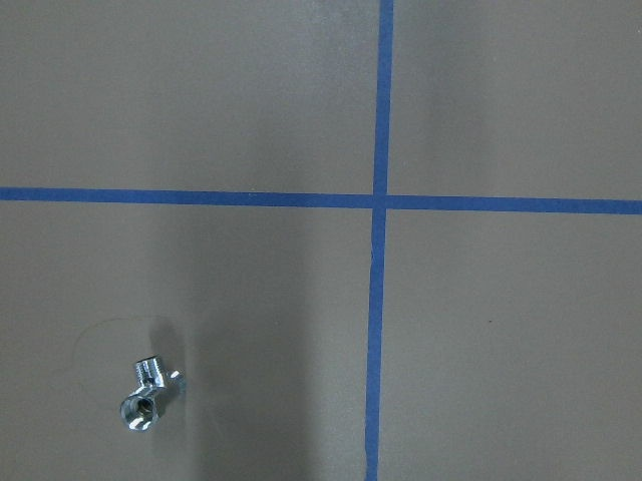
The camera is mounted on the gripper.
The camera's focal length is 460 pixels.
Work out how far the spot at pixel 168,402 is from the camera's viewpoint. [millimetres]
~316 mm
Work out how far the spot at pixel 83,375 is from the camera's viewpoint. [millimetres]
~355 mm
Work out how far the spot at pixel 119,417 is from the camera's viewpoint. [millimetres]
~354 mm
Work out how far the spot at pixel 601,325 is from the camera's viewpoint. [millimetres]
~328 mm
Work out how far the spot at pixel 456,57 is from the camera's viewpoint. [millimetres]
~330 mm
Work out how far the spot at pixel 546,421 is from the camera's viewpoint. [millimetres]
~332 mm
